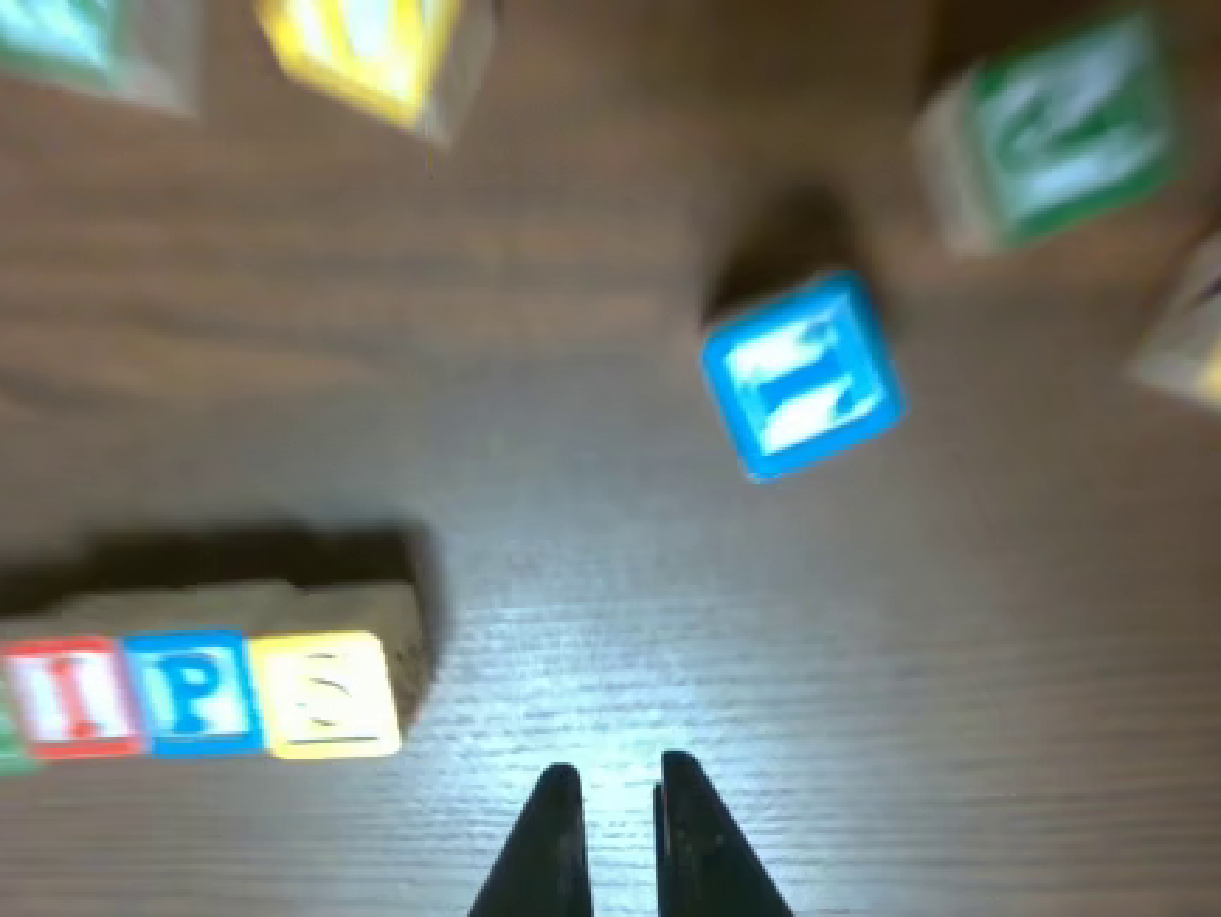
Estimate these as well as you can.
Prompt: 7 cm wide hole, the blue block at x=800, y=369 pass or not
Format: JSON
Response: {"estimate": true}

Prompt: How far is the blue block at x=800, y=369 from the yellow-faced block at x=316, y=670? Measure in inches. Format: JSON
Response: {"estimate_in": 5}

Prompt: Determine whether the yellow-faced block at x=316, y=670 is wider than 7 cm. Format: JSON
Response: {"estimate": false}

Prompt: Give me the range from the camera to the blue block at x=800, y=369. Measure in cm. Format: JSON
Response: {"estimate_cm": 17}

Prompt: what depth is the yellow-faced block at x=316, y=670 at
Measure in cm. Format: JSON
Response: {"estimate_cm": 20}

